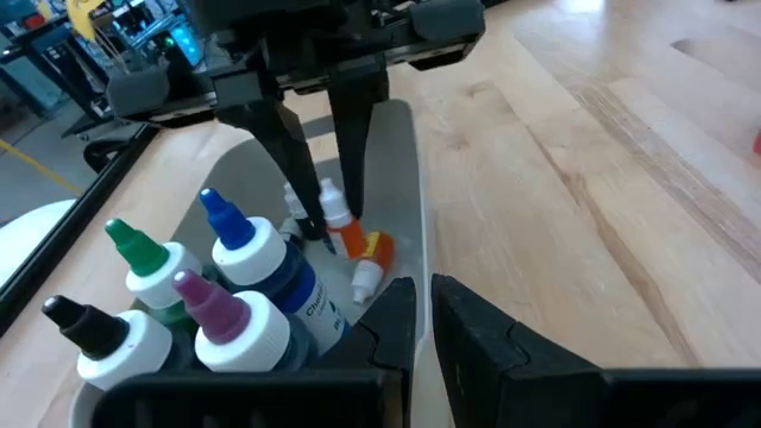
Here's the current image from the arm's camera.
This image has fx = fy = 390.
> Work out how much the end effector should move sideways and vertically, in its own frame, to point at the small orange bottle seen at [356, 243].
1.0 inches left, then 1.2 inches down
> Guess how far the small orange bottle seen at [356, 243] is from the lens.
8.5 inches
